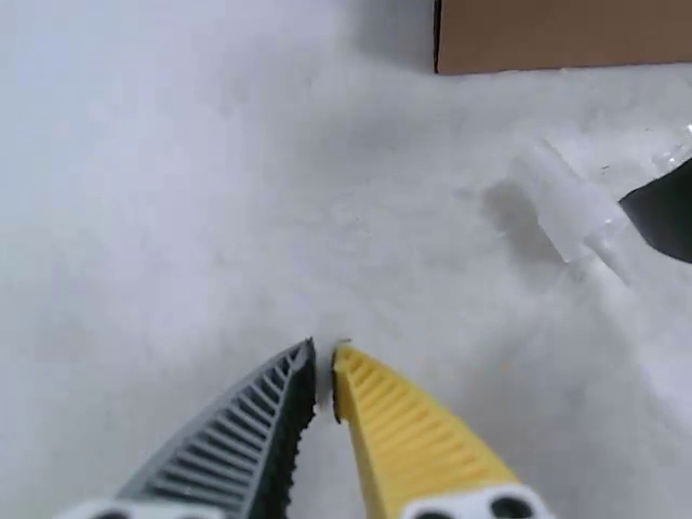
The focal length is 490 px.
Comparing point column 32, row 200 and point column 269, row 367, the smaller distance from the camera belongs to point column 269, row 367.
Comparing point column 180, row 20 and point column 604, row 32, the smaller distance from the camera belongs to point column 604, row 32.
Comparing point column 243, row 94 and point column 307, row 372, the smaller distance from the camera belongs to point column 307, row 372.
